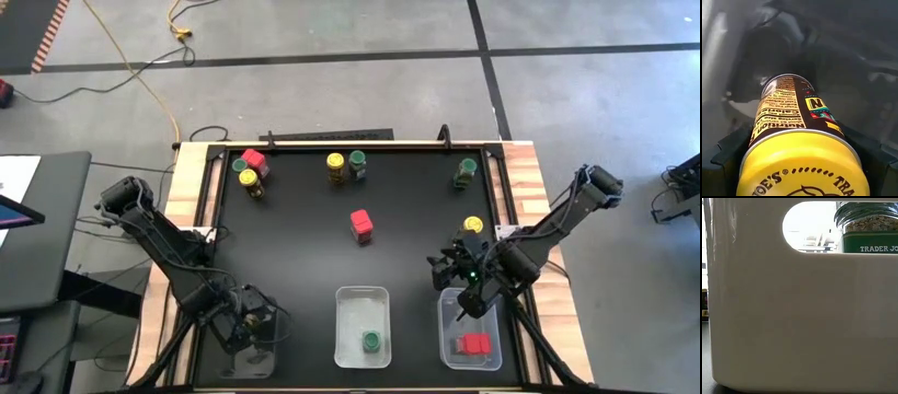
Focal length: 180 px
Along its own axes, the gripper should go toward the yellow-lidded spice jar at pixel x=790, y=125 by 0.2 inches to the left and 0.8 inches up.
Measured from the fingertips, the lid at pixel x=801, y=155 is 2.0 inches away.
